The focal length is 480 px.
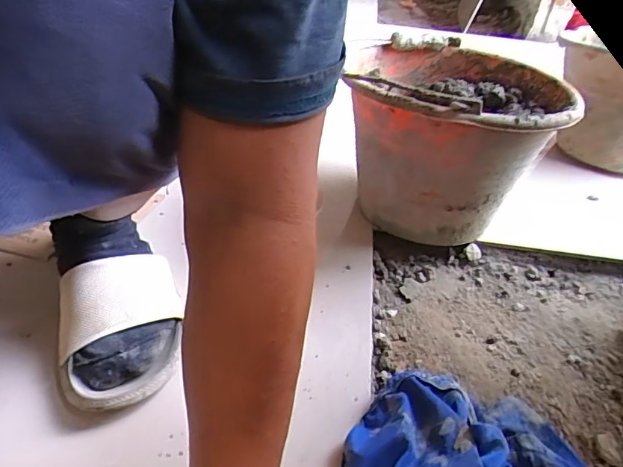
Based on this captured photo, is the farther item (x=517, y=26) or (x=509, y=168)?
(x=517, y=26)

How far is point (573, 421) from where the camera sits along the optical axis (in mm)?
464

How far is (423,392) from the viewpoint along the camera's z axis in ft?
1.297

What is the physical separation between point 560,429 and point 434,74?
1.619 ft

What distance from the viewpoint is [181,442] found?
390 millimetres

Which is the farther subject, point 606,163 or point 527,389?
point 606,163

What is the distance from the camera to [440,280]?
636 mm

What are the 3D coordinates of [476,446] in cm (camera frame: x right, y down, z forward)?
(11.6, 15.0, 33.8)

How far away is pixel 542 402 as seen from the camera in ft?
1.554

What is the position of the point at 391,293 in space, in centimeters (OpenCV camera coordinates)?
(9.9, 7.5, 59.7)

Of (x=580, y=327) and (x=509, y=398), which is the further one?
(x=580, y=327)

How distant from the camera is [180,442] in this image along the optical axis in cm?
39.0

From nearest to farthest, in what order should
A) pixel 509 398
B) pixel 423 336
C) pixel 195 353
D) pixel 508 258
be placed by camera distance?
pixel 195 353 < pixel 509 398 < pixel 423 336 < pixel 508 258

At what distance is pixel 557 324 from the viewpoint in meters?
0.571

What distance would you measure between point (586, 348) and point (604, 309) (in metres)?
0.090

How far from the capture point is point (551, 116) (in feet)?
1.704

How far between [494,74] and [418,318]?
1.219 feet

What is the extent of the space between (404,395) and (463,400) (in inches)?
1.88

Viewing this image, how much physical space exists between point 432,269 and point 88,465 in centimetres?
44.9

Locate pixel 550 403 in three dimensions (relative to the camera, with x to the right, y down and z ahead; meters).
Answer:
(0.235, 0.168, 0.475)

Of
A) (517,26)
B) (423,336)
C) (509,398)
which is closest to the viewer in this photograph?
(509,398)

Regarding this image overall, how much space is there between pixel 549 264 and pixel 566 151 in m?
0.339

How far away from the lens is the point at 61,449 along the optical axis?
1.269 feet
